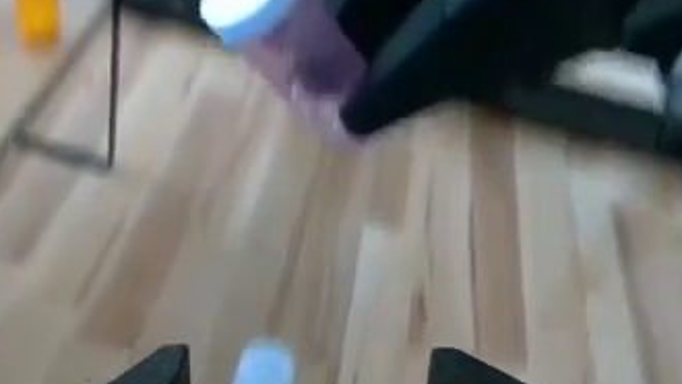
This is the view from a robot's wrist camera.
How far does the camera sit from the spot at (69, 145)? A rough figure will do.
Somewhere near 52 cm.
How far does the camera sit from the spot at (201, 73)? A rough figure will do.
Somewhere near 63 cm.
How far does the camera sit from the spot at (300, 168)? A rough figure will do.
Somewhere near 57 cm.
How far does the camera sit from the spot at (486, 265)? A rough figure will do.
Somewhere near 55 cm.
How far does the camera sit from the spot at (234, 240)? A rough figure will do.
Somewhere near 49 cm.
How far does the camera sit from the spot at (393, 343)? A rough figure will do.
Somewhere near 46 cm.
